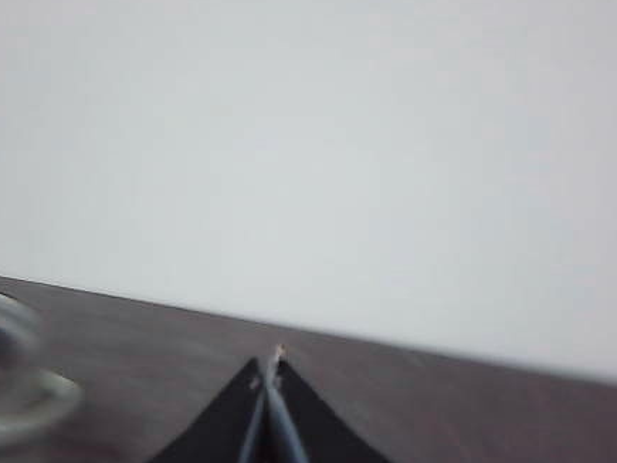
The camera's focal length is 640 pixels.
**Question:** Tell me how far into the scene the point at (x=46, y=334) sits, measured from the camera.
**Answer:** 75.2 centimetres

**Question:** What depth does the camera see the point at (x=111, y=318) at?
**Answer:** 81.7 centimetres

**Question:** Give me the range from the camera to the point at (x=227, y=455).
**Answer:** 8.8 centimetres

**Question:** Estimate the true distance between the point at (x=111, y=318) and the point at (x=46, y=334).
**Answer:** 8.9 centimetres

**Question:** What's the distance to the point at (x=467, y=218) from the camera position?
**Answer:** 76.9 centimetres

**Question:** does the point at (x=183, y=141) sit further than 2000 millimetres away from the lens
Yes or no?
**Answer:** no

